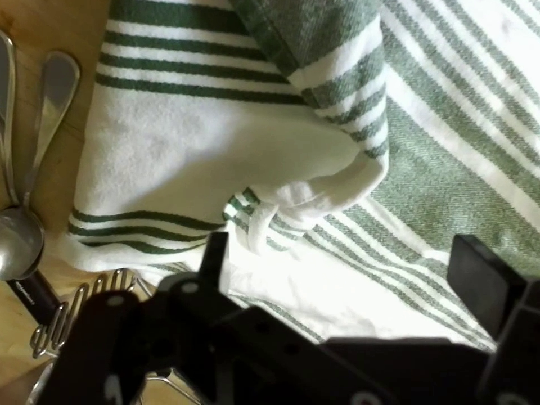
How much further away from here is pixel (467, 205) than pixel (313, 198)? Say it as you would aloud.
Five centimetres.
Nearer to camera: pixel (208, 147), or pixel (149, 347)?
Pixel (149, 347).
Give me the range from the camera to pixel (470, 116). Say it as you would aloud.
Twenty-five centimetres.
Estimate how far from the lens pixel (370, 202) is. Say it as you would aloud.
Twenty-nine centimetres.
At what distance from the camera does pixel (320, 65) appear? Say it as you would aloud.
Twenty-two centimetres.
